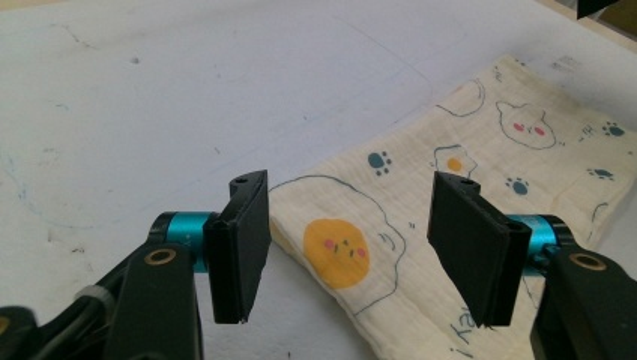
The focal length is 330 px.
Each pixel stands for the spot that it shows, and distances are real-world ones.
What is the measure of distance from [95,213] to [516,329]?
21.9 cm

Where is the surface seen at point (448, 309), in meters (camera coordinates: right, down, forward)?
(0.065, 0.066, 0.164)

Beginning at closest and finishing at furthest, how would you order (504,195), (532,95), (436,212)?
1. (436,212)
2. (504,195)
3. (532,95)

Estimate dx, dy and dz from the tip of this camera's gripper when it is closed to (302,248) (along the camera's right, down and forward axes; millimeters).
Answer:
(-17, 25, 42)

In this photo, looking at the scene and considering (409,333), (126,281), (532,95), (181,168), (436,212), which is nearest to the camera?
(126,281)

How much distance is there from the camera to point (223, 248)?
0.072 meters

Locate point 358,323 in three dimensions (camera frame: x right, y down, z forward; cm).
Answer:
(1.8, 6.6, 15.0)

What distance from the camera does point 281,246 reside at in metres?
0.166

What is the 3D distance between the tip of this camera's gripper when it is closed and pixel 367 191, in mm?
86

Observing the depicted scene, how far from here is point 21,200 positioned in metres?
0.156

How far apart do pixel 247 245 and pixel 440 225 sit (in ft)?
0.191

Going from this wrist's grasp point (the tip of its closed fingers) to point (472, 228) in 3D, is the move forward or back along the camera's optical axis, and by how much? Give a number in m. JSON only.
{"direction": "back", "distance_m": 0.031}

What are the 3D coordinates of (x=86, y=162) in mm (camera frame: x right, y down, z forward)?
(-126, -9, 175)

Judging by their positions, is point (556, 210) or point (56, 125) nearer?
point (56, 125)

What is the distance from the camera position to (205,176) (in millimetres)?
184

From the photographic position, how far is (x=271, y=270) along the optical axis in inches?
6.25

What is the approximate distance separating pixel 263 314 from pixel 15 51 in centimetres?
23.8

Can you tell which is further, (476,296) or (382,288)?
(382,288)

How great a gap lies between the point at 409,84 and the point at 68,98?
0.246 meters

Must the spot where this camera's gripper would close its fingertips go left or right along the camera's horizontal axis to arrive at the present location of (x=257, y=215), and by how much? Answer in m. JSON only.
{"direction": "left", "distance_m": 0.026}

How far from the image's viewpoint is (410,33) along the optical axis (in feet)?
1.093

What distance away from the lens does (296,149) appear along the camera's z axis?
210 mm

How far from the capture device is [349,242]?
16.8cm

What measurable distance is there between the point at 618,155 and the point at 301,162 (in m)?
0.274

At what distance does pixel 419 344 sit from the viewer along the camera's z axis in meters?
0.151

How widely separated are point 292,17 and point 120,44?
15.0 centimetres

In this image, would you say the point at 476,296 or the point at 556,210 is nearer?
the point at 476,296
